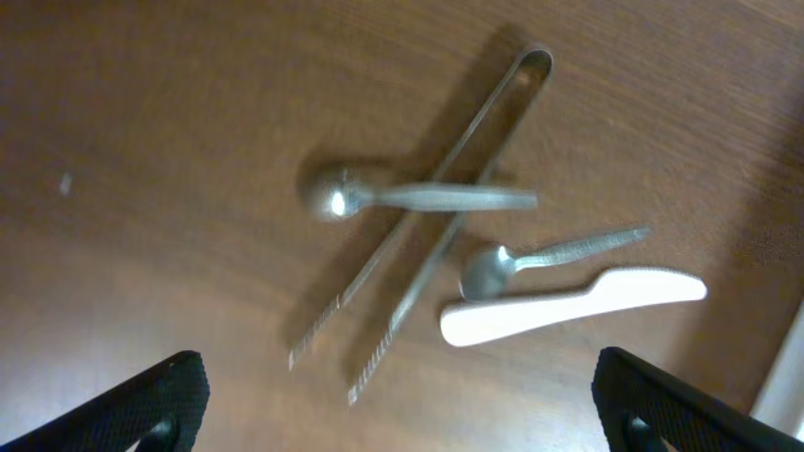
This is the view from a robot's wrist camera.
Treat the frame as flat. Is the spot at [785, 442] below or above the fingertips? In the frame, the spot at [785, 442] is below the fingertips.
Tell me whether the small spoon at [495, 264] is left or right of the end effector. Right for the small spoon at [495, 264].
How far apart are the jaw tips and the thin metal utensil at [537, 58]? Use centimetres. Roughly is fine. 22 cm from the fingertips.
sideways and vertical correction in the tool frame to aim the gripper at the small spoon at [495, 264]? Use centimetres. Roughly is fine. In gripper coordinates, pointing the fingers straight at the small spoon at [495, 264] calls for a shift of 6 cm right and 6 cm down.
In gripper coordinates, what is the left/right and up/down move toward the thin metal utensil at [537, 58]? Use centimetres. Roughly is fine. Move the gripper 8 cm right and 6 cm up.
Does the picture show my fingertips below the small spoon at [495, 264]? Yes.
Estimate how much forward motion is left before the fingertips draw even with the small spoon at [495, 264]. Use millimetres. Estimated 143 mm.
